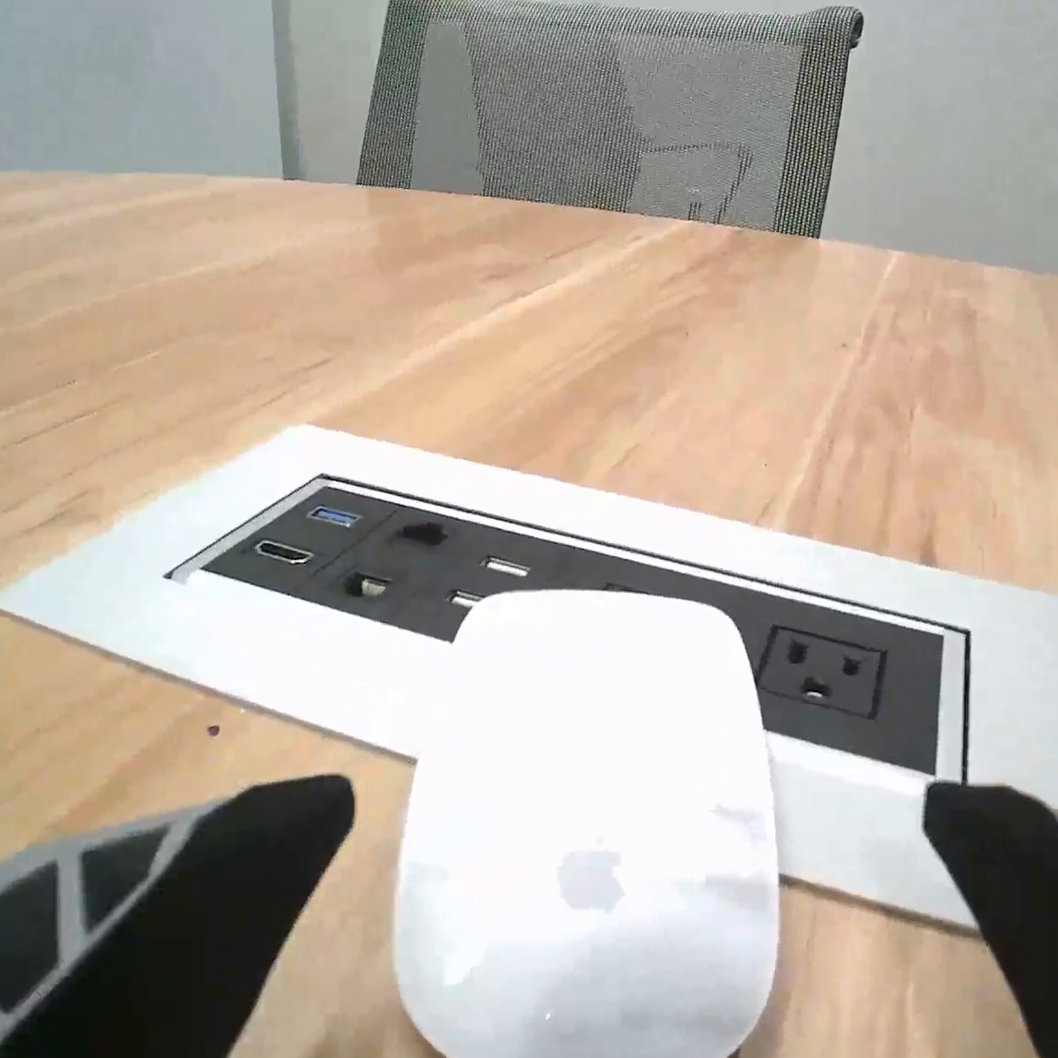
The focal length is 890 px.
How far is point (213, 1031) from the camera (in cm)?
8.2
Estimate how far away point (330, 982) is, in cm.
12.6
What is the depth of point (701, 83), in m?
0.759
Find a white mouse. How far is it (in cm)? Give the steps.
Position in the image: (587, 886)
Opposite edges: (404, 836), (775, 847)
Apparent size = √((775 - 404)² + (847 - 836)²) = 371 px
True size ≈ 5.6 cm
Distance = focal length · true size / apparent size = 890 · 5.6 / 371 = 13.4 cm
